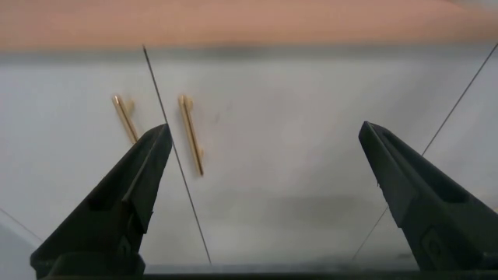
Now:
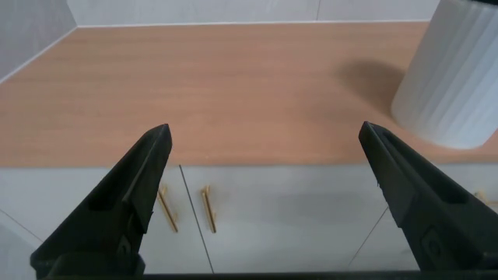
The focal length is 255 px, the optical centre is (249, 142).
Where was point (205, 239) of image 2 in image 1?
[192, 198]
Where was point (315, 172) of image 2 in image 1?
[350, 56]
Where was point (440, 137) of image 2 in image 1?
out of view
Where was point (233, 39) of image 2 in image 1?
out of view
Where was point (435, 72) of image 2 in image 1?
out of view
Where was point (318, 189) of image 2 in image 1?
[350, 99]
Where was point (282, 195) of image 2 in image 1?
[296, 112]
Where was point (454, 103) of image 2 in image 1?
out of view
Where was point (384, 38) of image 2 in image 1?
out of view
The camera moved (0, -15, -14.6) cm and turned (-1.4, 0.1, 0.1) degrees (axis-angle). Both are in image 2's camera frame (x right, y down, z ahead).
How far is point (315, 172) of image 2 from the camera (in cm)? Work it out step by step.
Same point in image 1: (350, 56)
Lens distortion: small
Corrected for the turn = (350, 56) rotated by (1.4, -0.1, -0.1) degrees = (350, 49)
Disparity in y = 49 - 172 = -123 px
Pixels from centre = 49 - 142 = -93 px
Depth = (focal length × move down - pixels from centre × move ahead) / disparity = (255 × (-15) - (-93) × (-14.6)) / (-123) = (-3825 - 1357.8) / (-123) = -5182.8 / (-123) = 42.1 cm
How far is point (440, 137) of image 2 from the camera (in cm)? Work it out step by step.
Same point in image 1: out of view, so can't triangulate
Depth ≈ 39.9 cm
